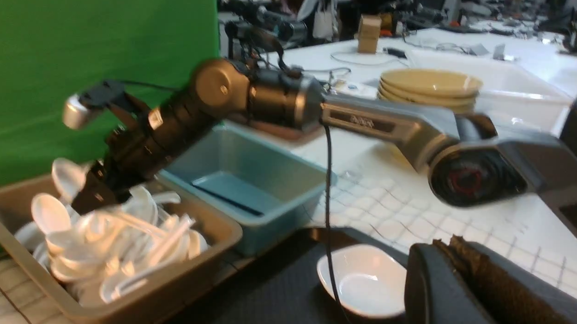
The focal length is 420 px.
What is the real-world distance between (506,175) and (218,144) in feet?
2.092

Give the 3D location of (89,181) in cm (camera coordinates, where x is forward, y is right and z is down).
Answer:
(51.3, -24.4, 2.4)

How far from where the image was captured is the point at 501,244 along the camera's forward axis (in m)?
0.716

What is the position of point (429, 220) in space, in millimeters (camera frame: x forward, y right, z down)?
(782, 264, 111)

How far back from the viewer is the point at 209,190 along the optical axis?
856 mm

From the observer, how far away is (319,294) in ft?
1.966

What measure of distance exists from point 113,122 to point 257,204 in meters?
0.299

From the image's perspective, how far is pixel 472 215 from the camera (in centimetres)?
80.4

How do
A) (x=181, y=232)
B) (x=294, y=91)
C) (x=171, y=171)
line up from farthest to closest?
(x=171, y=171) > (x=181, y=232) > (x=294, y=91)

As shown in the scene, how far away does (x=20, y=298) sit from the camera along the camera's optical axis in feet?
1.824

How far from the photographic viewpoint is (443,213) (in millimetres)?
811

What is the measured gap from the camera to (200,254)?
1.751 feet

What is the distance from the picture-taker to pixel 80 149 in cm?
67.2

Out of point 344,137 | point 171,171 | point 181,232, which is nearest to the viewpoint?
point 181,232

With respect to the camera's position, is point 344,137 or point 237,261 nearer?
point 237,261

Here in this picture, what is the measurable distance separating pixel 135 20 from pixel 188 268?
0.406 m

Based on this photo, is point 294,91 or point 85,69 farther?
point 85,69

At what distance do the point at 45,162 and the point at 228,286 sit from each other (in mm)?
336

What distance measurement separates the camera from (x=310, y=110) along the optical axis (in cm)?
42.6

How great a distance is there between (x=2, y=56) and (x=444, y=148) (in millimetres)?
555

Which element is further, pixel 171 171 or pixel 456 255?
pixel 171 171

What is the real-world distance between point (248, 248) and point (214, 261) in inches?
3.33

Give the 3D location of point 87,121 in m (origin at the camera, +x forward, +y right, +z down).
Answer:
(0.473, -0.226, -0.045)
